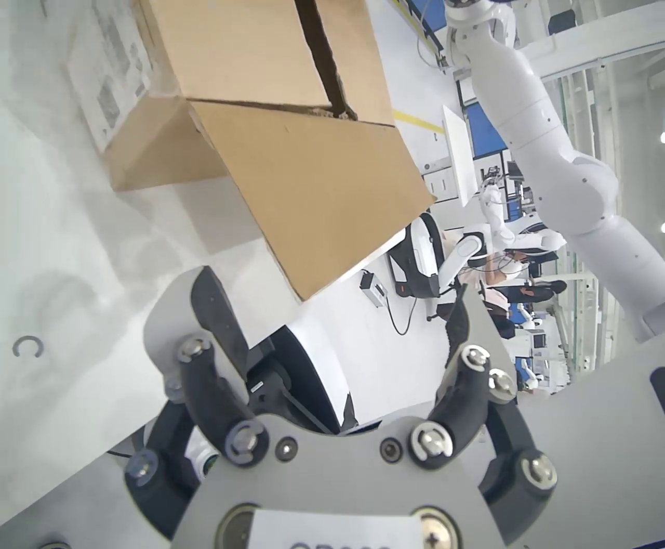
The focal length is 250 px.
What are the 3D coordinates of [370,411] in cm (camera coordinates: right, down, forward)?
(23.6, 97.3, 174.7)

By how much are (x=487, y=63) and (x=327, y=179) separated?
0.370 meters

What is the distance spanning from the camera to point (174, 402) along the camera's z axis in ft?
0.256

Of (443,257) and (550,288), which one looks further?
(550,288)

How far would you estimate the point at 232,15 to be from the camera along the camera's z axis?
140mm

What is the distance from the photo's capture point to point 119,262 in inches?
8.51

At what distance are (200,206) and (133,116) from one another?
132mm

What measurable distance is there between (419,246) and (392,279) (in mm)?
373

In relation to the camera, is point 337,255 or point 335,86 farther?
point 335,86

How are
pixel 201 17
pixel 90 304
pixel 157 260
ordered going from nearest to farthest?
pixel 201 17 → pixel 90 304 → pixel 157 260

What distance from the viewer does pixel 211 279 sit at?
106 mm

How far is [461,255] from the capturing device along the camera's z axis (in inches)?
78.09

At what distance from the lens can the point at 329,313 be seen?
1508mm

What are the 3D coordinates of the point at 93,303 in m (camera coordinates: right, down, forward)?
(-0.207, 0.025, 0.199)

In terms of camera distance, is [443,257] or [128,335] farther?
[443,257]

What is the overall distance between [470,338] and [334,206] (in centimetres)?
13.7

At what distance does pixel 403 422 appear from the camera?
0.062m

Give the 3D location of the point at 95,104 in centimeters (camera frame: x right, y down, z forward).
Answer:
(-18.9, -13.4, 17.7)

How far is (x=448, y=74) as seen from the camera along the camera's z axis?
5.084 metres

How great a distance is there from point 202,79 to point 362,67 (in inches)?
9.68

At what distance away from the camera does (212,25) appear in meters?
0.131

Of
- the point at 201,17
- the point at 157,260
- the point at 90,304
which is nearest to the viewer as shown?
the point at 201,17

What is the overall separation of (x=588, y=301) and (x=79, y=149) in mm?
7131
